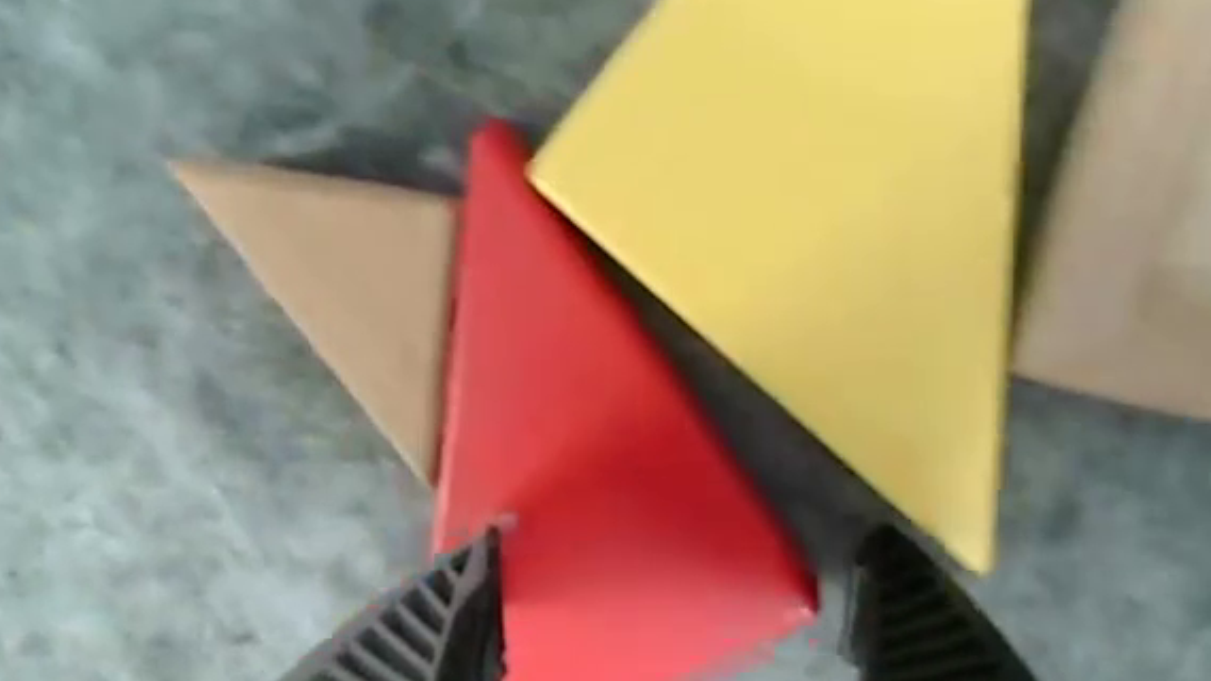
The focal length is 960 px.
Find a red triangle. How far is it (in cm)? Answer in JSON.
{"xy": [650, 571], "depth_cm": 12.3}
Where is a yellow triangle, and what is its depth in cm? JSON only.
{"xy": [790, 152], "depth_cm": 9.7}
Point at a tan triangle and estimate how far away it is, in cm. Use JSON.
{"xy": [352, 254], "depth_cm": 11.3}
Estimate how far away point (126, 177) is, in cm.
12.0
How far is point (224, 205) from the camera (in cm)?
11.2
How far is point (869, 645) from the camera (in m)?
0.102
